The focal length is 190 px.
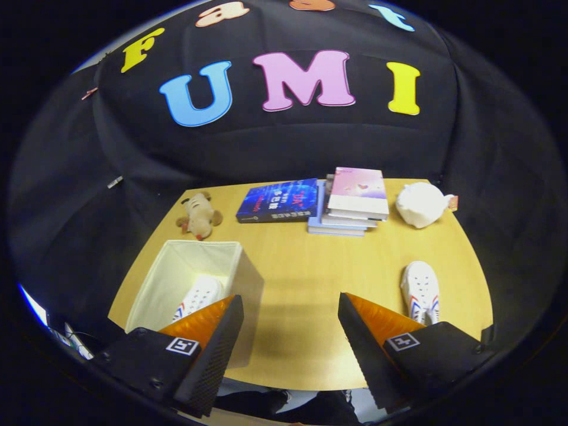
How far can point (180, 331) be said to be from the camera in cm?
7.8

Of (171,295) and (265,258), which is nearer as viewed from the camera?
(171,295)

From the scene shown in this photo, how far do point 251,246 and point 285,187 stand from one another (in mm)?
269

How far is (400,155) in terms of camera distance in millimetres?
741

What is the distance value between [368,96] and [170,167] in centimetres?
101.4

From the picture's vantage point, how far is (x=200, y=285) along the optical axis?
1.400ft

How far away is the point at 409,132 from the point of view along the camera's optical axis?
654 mm

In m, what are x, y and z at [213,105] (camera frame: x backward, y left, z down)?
(-0.638, 0.288, -0.506)

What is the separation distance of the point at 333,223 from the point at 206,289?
38.2cm

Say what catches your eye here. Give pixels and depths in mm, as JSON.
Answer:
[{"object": "wooden table", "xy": [310, 278], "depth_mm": 437}, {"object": "white plush", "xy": [421, 205], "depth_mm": 444}, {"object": "plush dog", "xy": [199, 216], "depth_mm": 626}, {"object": "open storage box", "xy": [177, 269], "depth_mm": 403}, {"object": "dark book", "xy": [279, 201], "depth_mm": 616}]

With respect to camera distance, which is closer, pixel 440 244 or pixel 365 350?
pixel 365 350

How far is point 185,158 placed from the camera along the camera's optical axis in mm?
837

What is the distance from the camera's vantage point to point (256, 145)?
774mm

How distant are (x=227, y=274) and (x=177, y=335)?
39.3 cm

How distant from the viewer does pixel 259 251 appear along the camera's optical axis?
1.746 feet

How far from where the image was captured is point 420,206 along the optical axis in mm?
444

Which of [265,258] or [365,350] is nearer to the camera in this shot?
[365,350]

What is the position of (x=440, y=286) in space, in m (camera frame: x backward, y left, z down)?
(-0.319, -0.374, 0.198)
